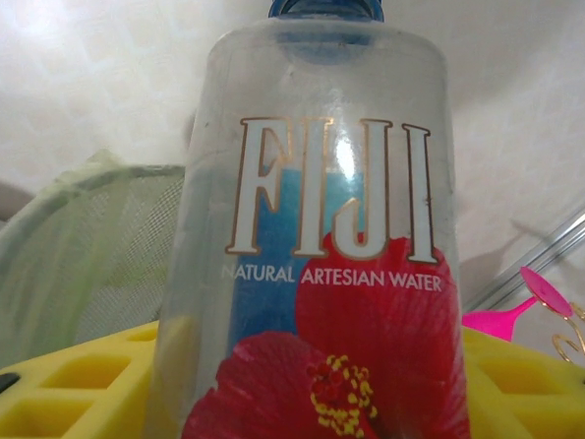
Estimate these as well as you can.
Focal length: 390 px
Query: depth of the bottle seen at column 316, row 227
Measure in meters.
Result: 0.063 m
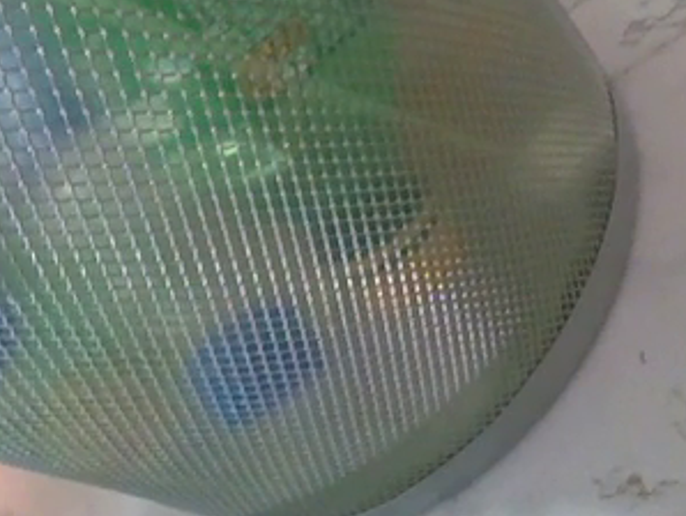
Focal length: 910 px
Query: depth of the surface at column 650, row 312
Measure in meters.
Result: 0.255 m
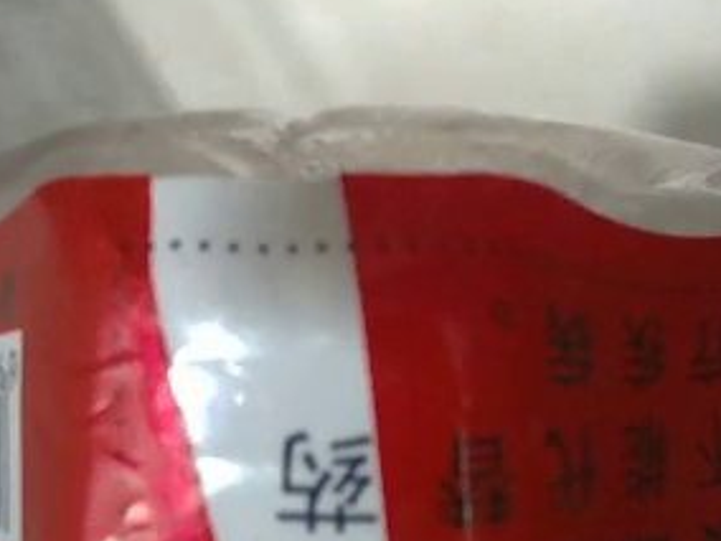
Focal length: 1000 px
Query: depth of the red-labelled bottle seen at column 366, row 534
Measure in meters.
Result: 0.050 m
